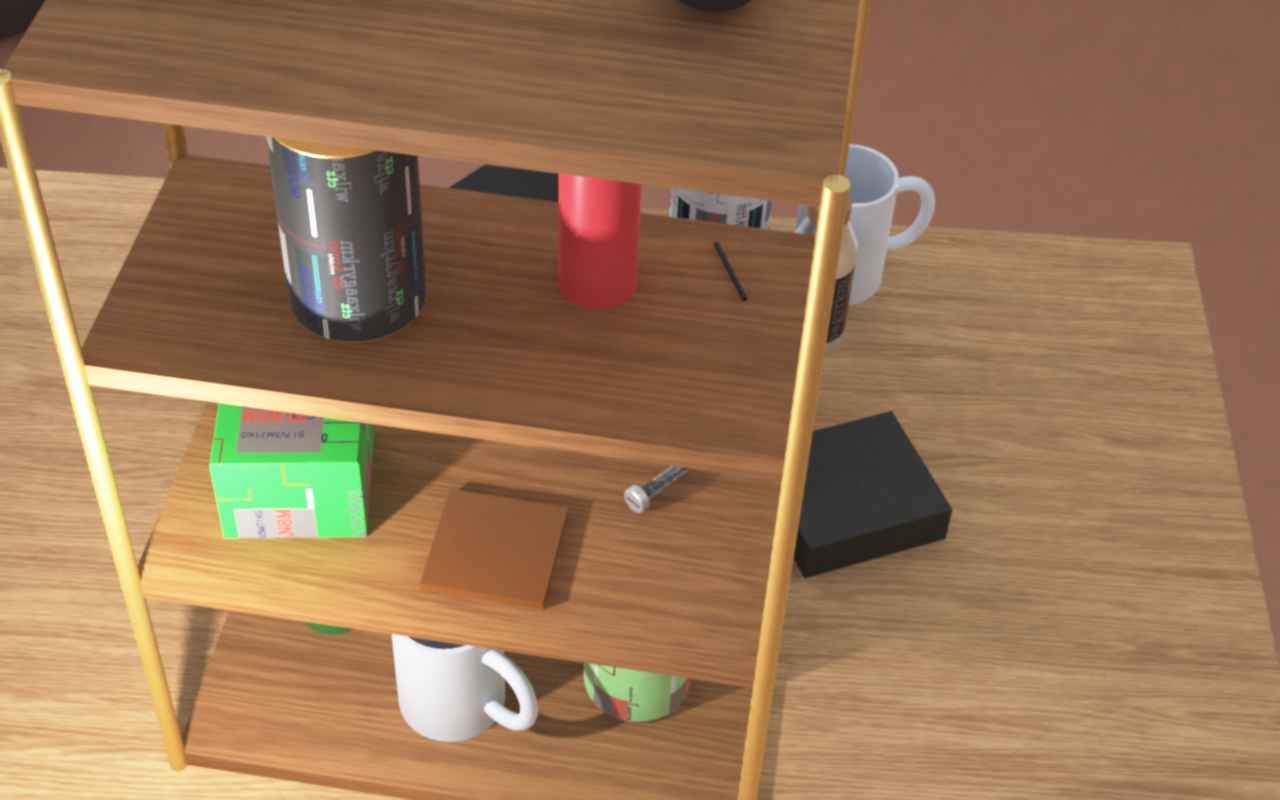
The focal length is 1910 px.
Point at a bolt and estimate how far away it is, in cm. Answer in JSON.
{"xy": [643, 494], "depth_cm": 104.7}
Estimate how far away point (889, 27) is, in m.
2.761
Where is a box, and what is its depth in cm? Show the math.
Position in the image: (290, 474)
Opposite edges: (210, 469), (370, 481)
Span in pixels = √((370 - 210)² + (481 - 469)²) = 160 px
Actual span ≈ 8.4 cm
Distance = focal length · actual span / span in pixels = 1910 · 8.4 / 160 = 100.3 cm
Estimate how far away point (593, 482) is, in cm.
107.1
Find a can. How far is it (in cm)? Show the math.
Position in the image: (349, 238)
Opposite edges: (281, 241), (422, 232)
Span in pixels = √((422 - 281)² + (241 - 232)²) = 141 px
Actual span ≈ 6.4 cm
Distance = focal length · actual span / span in pixels = 1910 · 6.4 / 141 = 86.7 cm
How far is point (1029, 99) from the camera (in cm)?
265.8
